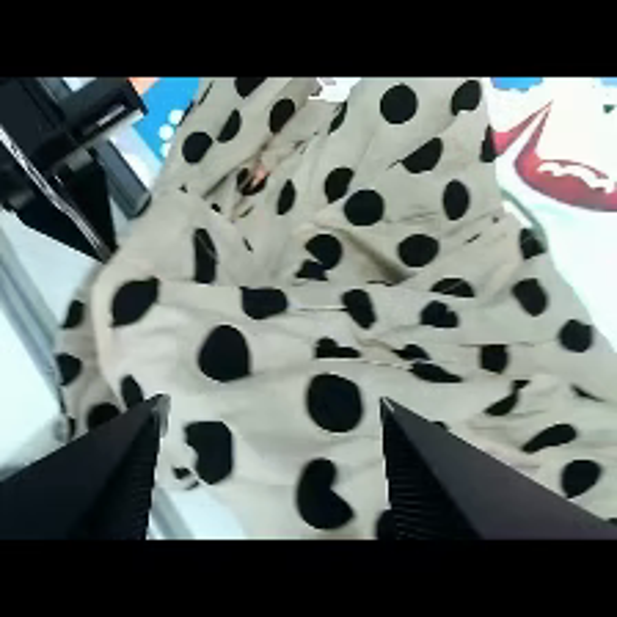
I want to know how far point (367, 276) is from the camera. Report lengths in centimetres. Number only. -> 46.4
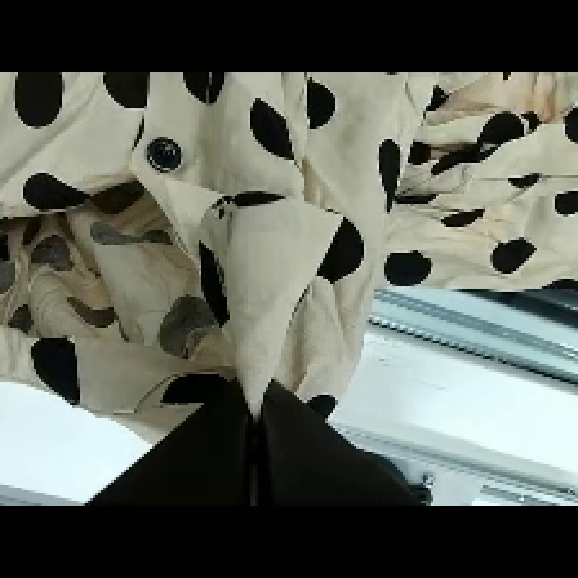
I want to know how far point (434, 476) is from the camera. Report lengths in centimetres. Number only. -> 50.6
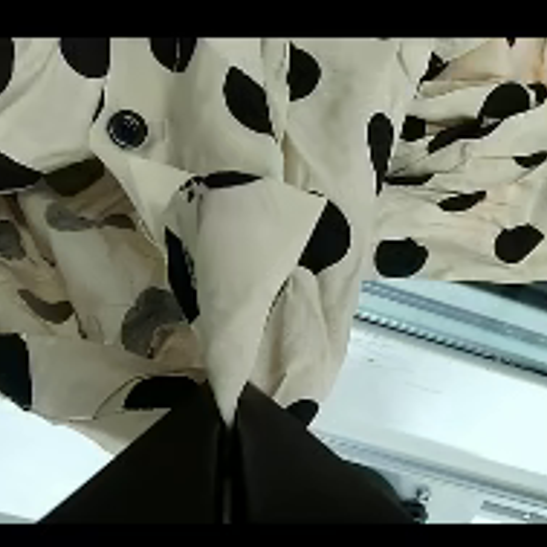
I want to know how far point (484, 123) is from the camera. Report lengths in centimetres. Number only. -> 38.1
